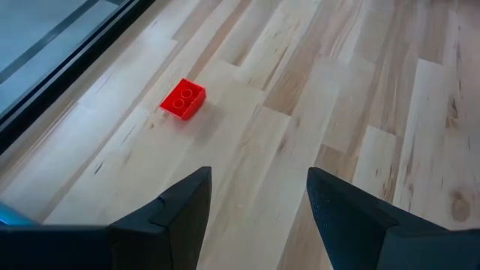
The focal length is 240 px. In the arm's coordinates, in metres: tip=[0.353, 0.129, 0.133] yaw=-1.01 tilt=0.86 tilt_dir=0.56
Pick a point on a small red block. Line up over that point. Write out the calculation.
Small red block: at (182, 100)
Where the gripper would land: (252, 230)
Gap right in the image ≈ -0.078 m
Gap up in the image ≈ 0.135 m
Image right, in the arm's axes = (cos(yaw), sin(yaw)) = (cos(-1.01), sin(-1.01)) = (0.532, -0.847)
Image up, in the arm's axes = (-sin(yaw), cos(yaw)) = (0.847, 0.532)
Move = gap right × image right + gap up × image up = -0.078 × (0.532, -0.847) + 0.135 × (0.847, 0.532) = (0.073, 0.138) m
Goal = tip + move = (0.353, 0.129) + (0.073, 0.138) = (0.426, 0.267) m
Distance to move = √(0.073² + 0.138²) = 0.156 m
Lined up before the move (within 0.02 m)? 0.156 ≥ 0.02, so no
